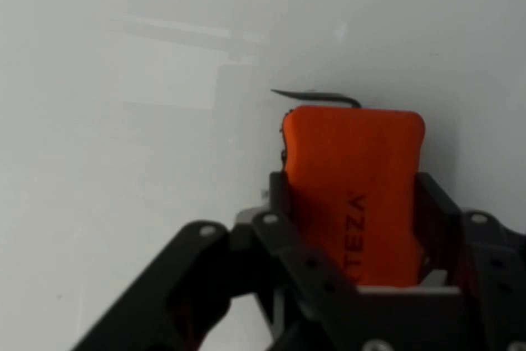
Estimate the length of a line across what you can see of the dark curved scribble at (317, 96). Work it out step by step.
Actual size ≈ 4.0 cm
Opposite edges: (271, 90), (359, 102)
Size in the image = sqrt((359 - 271)^2 + (102 - 90)^2) = 89 px
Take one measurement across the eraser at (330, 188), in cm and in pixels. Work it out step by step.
Actual size ≈ 5.1 cm
Opposite edges: (284, 189), (414, 187)
Size in the image = sqrt((414 - 284)^2 + (189 - 187)^2) = 130 px
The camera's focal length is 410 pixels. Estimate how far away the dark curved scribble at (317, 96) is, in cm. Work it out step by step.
Depth = focal length * actual size / size in the image = 410 * 4.0 / 89 = 18.4 cm
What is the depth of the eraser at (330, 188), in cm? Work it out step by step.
Depth = focal length * actual size / size in the image = 410 * 5.1 / 130 = 16.1 cm
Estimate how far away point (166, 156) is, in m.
0.179
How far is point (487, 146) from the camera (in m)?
0.196
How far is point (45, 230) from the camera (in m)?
0.173
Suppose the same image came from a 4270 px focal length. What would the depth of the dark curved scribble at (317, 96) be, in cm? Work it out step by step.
Depth = focal length * actual size / size in the image = 4270 * 4.0 / 89 = 191.9 cm
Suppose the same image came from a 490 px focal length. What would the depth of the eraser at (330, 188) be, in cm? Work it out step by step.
Depth = focal length * actual size / size in the image = 490 * 5.1 / 130 = 19.2 cm
